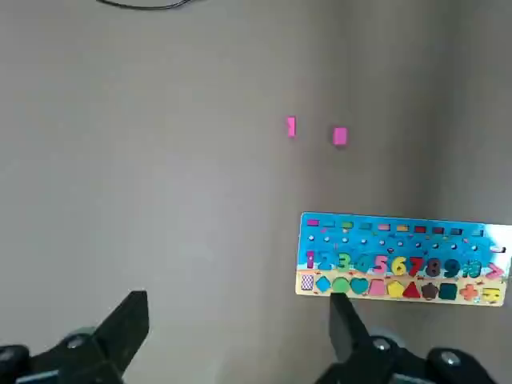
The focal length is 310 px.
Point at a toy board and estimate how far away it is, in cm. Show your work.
Location: (378, 258)
Edges: (401, 300), (406, 218)
Span in pixels = sqrt((406 - 401)^2 + (300 - 218)^2) = 82 px
True span ≈ 17.8 cm
Depth = focal length * true span / span in pixels = 310 * 17.8 / 82 = 67.3 cm
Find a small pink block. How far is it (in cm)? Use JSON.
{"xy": [340, 135], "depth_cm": 61.4}
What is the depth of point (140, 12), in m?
0.596
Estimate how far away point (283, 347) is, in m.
0.680
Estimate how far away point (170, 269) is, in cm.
66.1
